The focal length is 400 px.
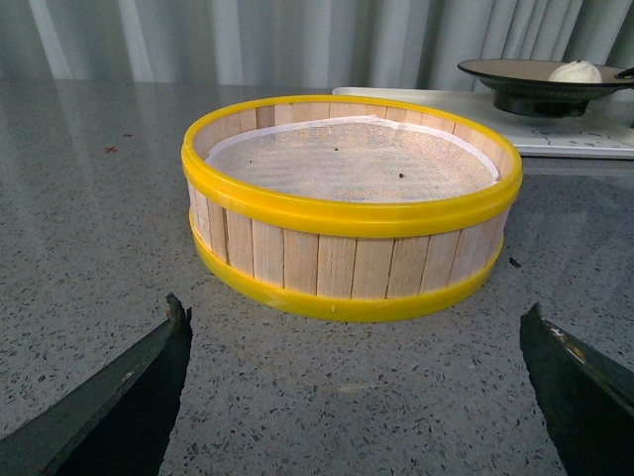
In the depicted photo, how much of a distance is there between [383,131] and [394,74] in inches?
16.06

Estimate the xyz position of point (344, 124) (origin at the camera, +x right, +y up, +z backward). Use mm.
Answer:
(26, 110, -365)

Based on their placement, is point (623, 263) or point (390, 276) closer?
point (390, 276)

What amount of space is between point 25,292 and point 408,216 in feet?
0.690

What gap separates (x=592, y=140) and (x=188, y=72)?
0.657m

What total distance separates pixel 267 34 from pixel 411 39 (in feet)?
0.823

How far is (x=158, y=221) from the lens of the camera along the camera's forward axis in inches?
11.31

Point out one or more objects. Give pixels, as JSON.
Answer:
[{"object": "plate", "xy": [514, 71]}]

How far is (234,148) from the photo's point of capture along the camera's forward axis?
31.5cm

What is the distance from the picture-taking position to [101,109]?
1.781 feet

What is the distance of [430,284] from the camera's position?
205 mm

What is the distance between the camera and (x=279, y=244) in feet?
0.633

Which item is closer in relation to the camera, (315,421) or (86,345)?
(315,421)

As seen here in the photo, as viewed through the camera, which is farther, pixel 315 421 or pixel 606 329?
pixel 606 329

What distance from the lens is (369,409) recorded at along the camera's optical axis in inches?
6.47

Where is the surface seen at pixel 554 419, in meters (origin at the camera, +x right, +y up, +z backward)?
(0.053, -0.039, -0.087)

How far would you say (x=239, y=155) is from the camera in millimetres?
315

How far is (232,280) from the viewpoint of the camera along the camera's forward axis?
0.729 ft
